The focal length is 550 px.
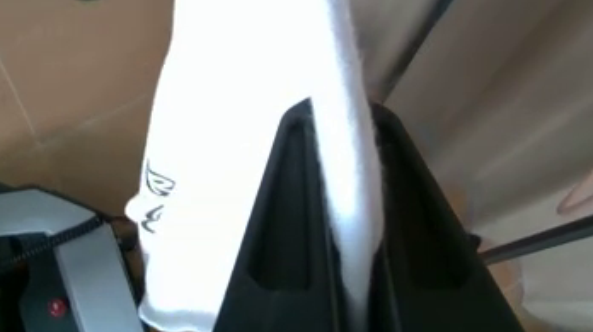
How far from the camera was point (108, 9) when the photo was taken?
1408mm

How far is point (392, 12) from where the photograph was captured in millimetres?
1253

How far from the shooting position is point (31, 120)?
1.296m

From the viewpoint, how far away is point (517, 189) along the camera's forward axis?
46.00 inches

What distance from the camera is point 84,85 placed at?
1.341 meters

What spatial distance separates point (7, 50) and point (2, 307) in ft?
2.242

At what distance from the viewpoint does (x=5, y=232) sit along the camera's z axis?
37.19 inches

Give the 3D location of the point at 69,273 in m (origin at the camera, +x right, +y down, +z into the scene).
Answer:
(-0.395, 0.186, 0.956)

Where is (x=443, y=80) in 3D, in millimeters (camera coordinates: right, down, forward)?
(332, -192, 1229)

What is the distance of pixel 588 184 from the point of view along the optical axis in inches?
36.38

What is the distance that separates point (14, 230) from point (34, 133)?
0.409 metres

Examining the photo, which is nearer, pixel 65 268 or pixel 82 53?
pixel 65 268

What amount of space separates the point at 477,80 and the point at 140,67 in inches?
32.07

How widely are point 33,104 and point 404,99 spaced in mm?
905

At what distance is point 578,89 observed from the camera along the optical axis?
35.75 inches

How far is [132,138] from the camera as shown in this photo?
4.337 ft

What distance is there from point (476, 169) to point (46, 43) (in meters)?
1.101

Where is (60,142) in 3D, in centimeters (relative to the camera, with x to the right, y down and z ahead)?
(-55.8, -5.7, 129.1)

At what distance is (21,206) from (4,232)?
0.050m
